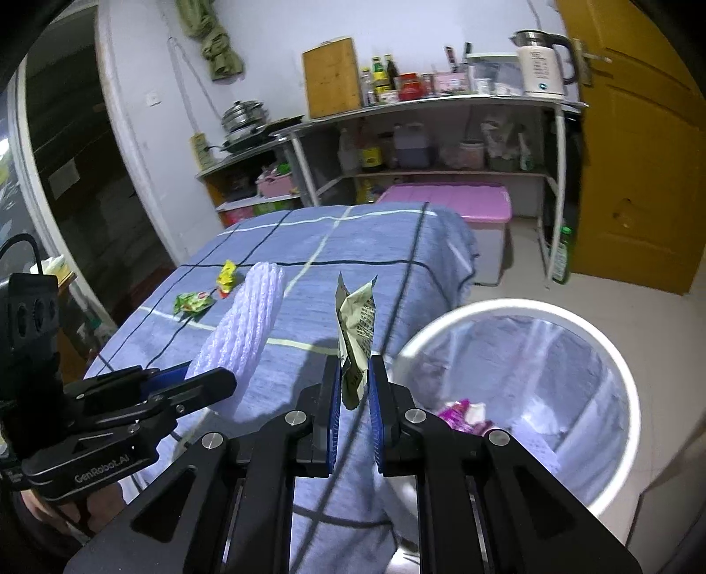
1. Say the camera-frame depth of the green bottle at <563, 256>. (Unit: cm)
I'd estimate 81.0 cm.
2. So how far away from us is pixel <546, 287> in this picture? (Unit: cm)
Maybe 90.3 cm.
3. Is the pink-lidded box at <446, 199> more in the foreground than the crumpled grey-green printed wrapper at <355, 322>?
No.
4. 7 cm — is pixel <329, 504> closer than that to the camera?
No.
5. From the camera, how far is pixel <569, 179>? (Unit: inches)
28.7 in.
